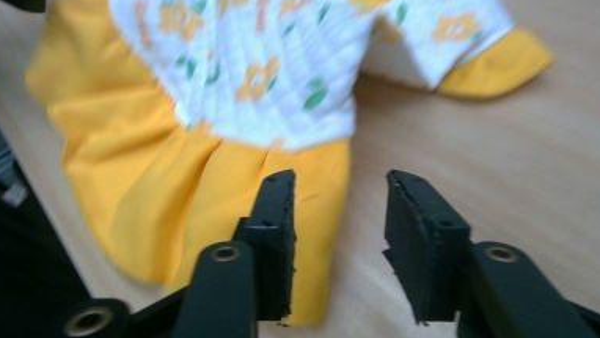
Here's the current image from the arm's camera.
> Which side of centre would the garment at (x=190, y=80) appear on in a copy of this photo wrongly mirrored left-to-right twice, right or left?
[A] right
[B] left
B
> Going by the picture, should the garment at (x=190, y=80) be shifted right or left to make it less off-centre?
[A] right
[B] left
A
